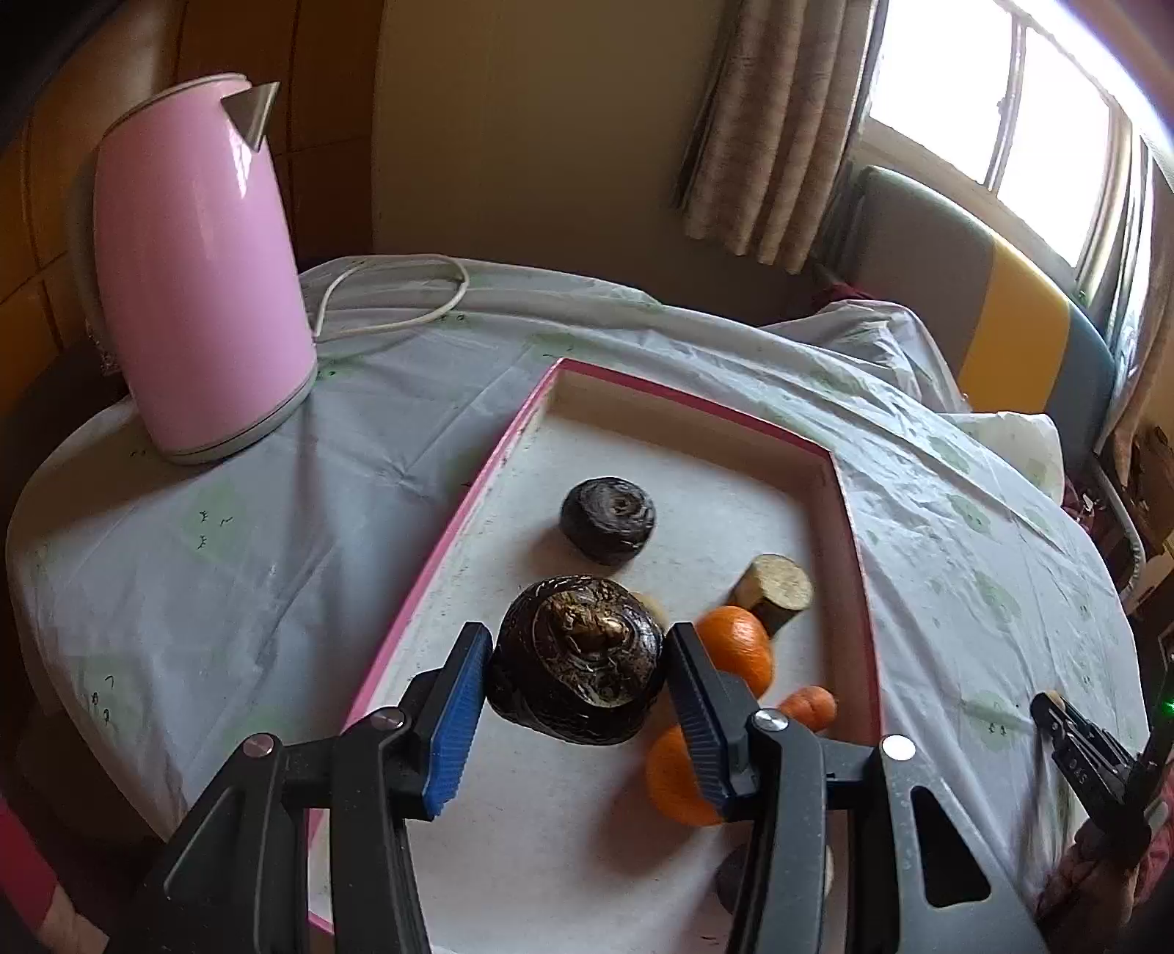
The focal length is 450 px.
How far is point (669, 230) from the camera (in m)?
1.052
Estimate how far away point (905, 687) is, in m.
0.184
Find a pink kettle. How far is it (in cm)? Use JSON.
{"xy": [230, 349], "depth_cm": 19.0}
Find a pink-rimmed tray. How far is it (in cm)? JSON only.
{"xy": [552, 849], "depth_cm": 12.1}
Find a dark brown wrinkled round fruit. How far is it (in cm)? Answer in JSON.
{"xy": [577, 671], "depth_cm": 10.1}
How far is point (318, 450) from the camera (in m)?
0.233
